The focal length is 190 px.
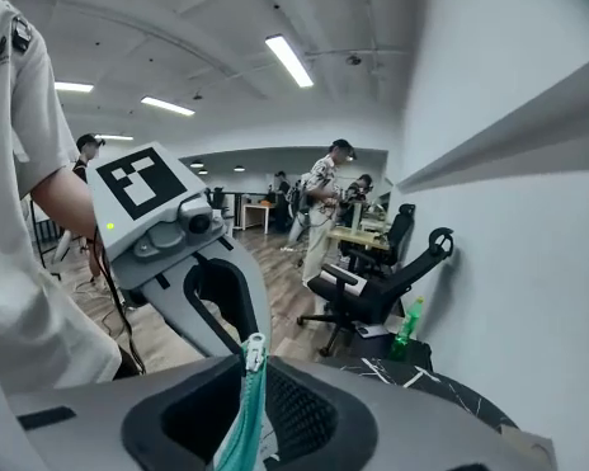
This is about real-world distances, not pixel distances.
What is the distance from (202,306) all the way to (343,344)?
154.5 centimetres

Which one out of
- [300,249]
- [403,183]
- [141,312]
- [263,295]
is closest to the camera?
[263,295]

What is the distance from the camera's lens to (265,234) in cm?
485.0

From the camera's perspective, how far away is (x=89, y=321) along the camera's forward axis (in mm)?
194

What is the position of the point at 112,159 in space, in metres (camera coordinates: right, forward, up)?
(-0.129, 0.101, 0.063)

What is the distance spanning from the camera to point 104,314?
1.135 meters

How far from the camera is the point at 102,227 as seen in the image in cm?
8.3

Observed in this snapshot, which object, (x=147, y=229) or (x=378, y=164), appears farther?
(x=378, y=164)

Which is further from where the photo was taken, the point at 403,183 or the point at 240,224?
the point at 240,224

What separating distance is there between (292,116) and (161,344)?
4527 mm

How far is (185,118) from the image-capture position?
440.1cm

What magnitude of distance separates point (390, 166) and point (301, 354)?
11.744ft

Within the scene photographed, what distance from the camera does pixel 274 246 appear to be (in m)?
3.842

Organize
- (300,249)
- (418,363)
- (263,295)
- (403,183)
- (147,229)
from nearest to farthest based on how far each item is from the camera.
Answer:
(147,229), (263,295), (418,363), (403,183), (300,249)

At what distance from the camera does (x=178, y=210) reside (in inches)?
5.05

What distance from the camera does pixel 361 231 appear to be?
86.56 inches

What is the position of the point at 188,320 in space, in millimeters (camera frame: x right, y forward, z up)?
(-72, 110, -58)

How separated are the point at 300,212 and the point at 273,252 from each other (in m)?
1.511

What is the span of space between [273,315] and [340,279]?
0.802 m

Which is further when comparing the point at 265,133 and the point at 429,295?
the point at 265,133

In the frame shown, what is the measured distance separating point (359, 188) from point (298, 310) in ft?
7.966

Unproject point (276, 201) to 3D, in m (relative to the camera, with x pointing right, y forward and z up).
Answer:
(-0.457, 4.944, 0.886)

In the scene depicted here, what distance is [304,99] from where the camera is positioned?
12.319 feet
